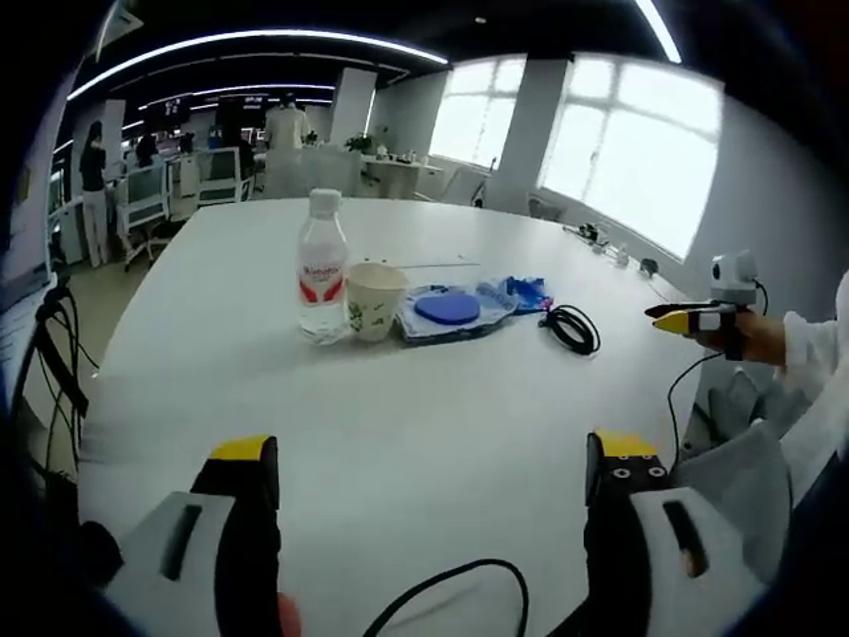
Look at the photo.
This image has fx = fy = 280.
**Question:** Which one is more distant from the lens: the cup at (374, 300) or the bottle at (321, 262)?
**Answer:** the cup

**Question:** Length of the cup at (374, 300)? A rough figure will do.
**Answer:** around 9 cm

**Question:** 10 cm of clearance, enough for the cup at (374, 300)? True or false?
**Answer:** true

